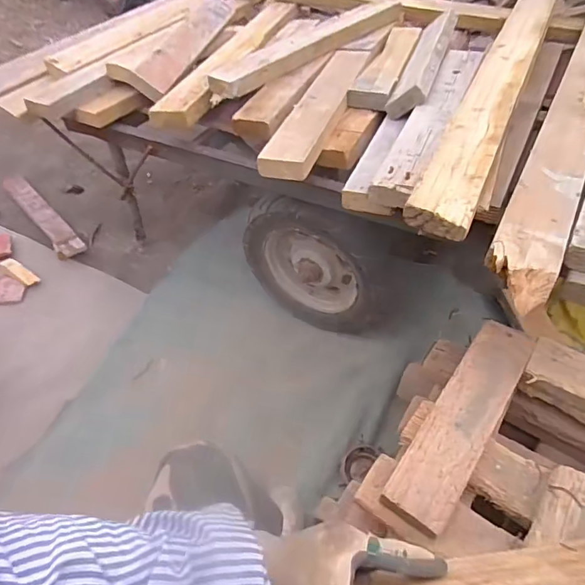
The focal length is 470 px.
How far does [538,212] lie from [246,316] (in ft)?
2.674

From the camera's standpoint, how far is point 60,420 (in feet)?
3.780

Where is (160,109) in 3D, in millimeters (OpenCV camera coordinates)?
(-283, -394, 1012)

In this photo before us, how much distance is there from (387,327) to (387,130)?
48.1 cm

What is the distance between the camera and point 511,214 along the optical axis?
0.659 meters

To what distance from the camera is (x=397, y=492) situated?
0.621 meters

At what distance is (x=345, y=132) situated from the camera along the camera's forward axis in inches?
36.58

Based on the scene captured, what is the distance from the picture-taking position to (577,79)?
34.56 inches

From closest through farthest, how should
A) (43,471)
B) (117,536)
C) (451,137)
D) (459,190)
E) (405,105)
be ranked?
(117,536)
(459,190)
(451,137)
(405,105)
(43,471)

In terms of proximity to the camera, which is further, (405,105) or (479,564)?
(405,105)

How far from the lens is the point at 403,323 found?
1181mm

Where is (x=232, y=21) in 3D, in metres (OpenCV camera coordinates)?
(-0.194, -0.886, 1.531)

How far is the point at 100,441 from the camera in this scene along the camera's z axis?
1.145 m

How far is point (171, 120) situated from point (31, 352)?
74.0cm

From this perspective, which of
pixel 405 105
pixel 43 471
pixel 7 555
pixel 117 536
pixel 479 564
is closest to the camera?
pixel 7 555

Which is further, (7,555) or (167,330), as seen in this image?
(167,330)

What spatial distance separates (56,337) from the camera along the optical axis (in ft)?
4.284

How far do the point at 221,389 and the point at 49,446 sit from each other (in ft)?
1.367

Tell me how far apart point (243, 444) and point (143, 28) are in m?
1.173

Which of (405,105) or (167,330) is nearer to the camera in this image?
(405,105)

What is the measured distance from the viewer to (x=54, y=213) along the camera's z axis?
1536 millimetres

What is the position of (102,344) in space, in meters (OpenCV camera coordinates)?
(-0.523, 0.143, 1.305)

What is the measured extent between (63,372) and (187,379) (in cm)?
33.5
